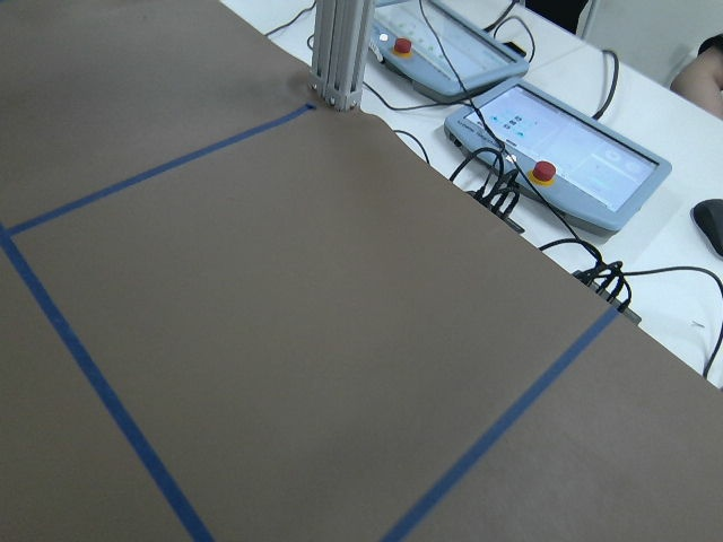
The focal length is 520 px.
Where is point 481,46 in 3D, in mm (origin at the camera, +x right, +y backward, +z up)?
(214, -941, 401)

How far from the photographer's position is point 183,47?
0.670 metres

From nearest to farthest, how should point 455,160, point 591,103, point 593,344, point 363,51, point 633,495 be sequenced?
1. point 633,495
2. point 593,344
3. point 363,51
4. point 455,160
5. point 591,103

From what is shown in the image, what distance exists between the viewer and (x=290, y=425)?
15.18 inches

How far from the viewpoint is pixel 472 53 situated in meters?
0.921

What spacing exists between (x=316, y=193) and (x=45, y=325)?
27.0cm

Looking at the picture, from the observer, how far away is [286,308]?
0.449m

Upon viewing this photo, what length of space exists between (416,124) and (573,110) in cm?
26.2

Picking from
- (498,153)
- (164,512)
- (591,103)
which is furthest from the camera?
(591,103)

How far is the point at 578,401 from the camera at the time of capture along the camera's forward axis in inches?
17.14

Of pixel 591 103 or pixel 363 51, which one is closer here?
pixel 363 51

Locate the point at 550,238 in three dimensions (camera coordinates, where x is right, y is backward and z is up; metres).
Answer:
(0.251, -0.700, 0.041)

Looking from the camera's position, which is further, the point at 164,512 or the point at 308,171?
the point at 308,171

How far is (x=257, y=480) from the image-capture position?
0.358 meters

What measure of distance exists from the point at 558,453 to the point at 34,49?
715 mm

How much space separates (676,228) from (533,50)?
47.3 cm

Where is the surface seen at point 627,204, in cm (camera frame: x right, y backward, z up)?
(36.3, -71.6, 8.8)

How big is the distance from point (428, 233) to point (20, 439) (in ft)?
1.243

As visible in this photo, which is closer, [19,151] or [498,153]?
[19,151]

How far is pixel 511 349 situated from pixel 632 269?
0.329 meters

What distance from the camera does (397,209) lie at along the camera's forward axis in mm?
545

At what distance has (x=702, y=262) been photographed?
715 mm

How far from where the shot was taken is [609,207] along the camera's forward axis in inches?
27.91
